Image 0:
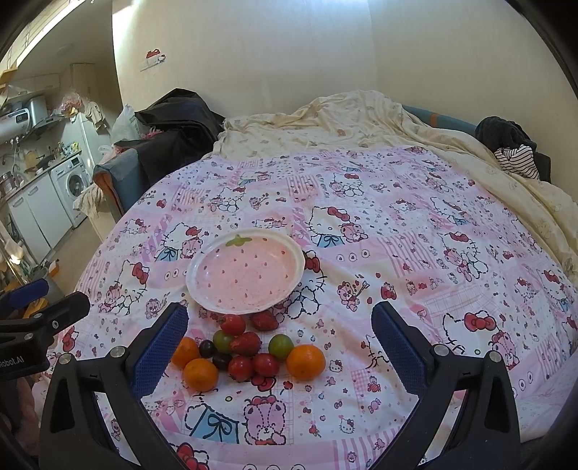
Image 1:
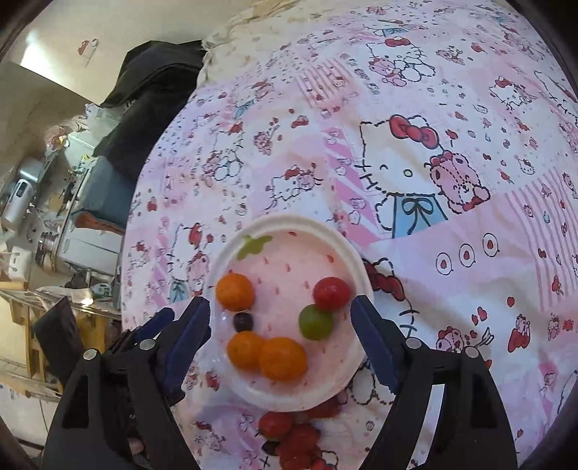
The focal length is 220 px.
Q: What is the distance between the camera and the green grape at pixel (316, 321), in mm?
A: 178
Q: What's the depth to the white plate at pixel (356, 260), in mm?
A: 171
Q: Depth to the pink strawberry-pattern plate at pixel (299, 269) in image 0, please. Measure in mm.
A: 349
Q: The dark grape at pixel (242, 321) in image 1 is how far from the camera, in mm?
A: 232
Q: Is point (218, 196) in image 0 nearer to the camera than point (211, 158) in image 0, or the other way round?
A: point (218, 196) in image 0
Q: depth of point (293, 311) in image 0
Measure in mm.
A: 304
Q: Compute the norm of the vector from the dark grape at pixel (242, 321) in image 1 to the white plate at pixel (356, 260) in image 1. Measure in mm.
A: 139
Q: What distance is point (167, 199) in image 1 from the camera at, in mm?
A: 390
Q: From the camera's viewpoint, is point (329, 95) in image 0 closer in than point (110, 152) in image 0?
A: nope
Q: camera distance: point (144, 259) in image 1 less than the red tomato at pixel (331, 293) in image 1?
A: nope
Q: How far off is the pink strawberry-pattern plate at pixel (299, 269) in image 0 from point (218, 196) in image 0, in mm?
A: 365
